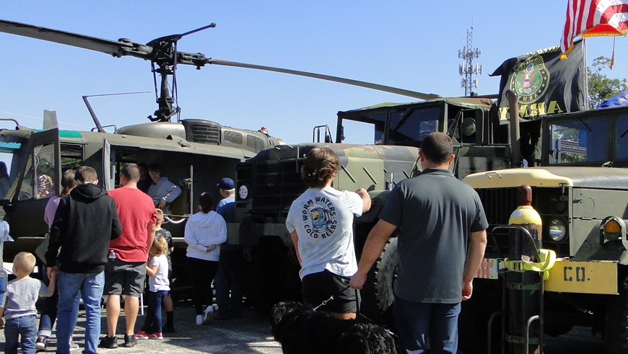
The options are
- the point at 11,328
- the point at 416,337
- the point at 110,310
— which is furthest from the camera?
the point at 110,310

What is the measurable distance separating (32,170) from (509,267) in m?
7.10

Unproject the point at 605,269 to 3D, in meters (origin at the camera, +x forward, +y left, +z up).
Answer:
(5.18, -2.08, -0.66)

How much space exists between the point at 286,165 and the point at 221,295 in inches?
69.8

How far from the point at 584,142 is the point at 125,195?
4.52 metres

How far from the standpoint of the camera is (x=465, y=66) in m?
61.4

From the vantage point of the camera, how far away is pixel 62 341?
5.92 metres

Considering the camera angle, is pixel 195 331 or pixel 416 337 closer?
pixel 416 337

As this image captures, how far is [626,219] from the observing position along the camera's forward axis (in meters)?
6.10

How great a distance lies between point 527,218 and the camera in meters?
5.45

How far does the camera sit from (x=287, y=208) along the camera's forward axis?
345 inches

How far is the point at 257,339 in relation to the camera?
25.6 feet

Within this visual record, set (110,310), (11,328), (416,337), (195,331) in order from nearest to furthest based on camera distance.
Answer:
(416,337) → (11,328) → (110,310) → (195,331)

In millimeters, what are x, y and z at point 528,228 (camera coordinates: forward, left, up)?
(5430, -1586, -380)

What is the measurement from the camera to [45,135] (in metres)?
10.0

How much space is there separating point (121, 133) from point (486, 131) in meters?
6.16

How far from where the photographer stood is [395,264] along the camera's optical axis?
23.9 feet

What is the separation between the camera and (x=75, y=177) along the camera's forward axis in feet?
23.0

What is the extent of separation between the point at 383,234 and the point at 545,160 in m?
3.94

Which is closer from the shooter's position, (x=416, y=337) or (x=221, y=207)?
(x=416, y=337)

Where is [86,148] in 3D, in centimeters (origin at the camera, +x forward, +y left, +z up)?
(1082, 326, 40)

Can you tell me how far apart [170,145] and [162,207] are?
1.09m

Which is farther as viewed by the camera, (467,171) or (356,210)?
(467,171)
